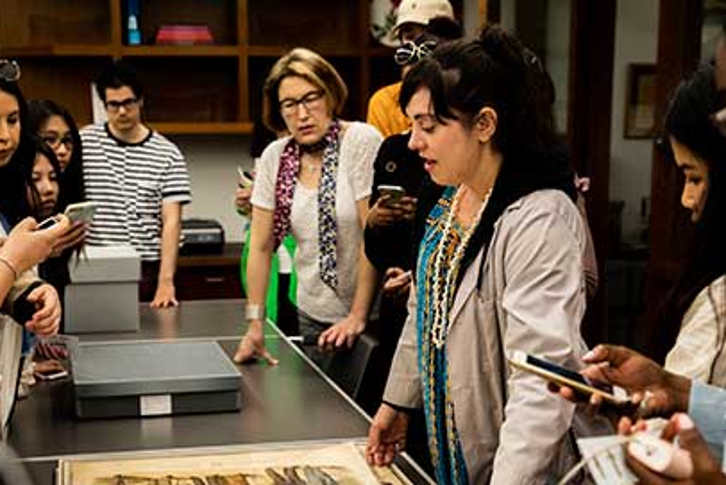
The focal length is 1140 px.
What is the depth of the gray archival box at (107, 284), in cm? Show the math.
Opposite edges: (102, 246), (102, 333)
Actual span: about 27.6 cm
Span in the image = 333 - 246 = 87 px
Distance from the camera = focal length * actual span / span in the image = 1140 * 27.6 / 87 = 361.7 cm
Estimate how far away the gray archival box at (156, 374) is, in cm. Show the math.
Opposite edges: (71, 380), (242, 377)
Actual span: about 38.4 cm
Span in the image = sqrt((242 - 71)^2 + (380 - 377)^2) = 171 px
Distance from the camera = focal length * actual span / span in the image = 1140 * 38.4 / 171 = 256.0 cm
